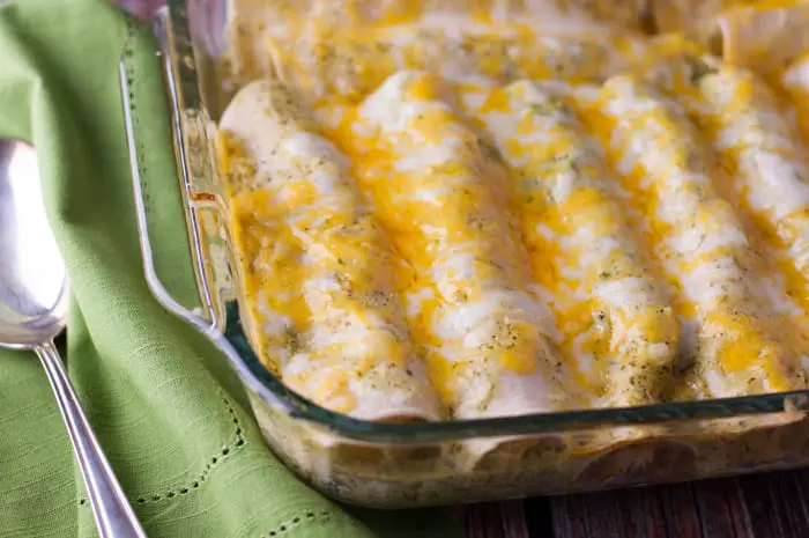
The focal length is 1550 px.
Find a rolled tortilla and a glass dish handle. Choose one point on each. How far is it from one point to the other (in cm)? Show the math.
Rolled tortilla: at (458, 251), depth ≈ 59.4 cm
Glass dish handle: at (146, 240), depth ≈ 56.3 cm
Offset across the image ≈ 11.4 cm
Depth offset = 59.4 - 56.3 = 3.1 cm
Total distance = √(offset across the image² + depth offset²) = √(11.4² + 3.1²) = 11.8 cm
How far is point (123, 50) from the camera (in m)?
0.716
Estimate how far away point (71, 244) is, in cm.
62.8
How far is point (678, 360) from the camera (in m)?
0.584
